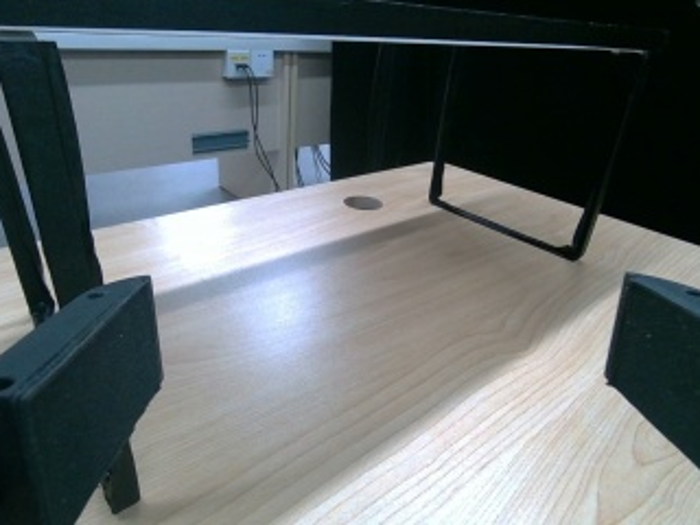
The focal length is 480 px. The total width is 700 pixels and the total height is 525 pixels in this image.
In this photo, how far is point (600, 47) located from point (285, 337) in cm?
36.5

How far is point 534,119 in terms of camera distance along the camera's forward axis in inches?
52.92

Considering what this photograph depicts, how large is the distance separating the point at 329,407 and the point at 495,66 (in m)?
1.330

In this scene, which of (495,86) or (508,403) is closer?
(508,403)

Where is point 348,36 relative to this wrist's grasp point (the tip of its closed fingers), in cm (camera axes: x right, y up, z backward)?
(-0.5, 11.9, -11.9)

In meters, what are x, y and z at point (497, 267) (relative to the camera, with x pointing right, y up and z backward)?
(0.181, -0.007, -0.593)

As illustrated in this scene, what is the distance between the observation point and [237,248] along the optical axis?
586mm

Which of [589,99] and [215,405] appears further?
[589,99]

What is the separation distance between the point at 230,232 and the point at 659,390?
58.3cm

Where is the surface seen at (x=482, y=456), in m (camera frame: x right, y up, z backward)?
(0.089, -0.130, -0.322)

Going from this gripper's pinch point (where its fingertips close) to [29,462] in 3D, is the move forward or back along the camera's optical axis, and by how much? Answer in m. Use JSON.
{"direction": "back", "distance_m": 0.059}

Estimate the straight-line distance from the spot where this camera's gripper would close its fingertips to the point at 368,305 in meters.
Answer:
0.378

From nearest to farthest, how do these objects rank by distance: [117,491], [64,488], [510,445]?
1. [64,488]
2. [117,491]
3. [510,445]

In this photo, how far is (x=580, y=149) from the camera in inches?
49.64

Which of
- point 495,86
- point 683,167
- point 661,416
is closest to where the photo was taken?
point 661,416

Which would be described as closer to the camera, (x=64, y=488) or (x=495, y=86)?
(x=64, y=488)

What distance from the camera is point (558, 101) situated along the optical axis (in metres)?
1.276

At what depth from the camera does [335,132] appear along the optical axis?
5.918 ft

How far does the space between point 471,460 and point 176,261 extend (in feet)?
1.254

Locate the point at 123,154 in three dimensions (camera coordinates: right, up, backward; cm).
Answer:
(-77.0, 36.8, -158.1)

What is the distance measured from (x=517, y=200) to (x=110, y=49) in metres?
1.299

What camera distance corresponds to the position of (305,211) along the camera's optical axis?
0.721 meters

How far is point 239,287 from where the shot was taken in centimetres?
49.8

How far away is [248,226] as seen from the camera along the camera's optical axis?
0.651 m

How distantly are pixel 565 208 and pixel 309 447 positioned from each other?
670 mm

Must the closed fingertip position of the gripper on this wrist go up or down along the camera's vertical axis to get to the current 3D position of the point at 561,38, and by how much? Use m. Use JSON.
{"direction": "up", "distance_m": 0.174}

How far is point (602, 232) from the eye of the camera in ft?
2.396
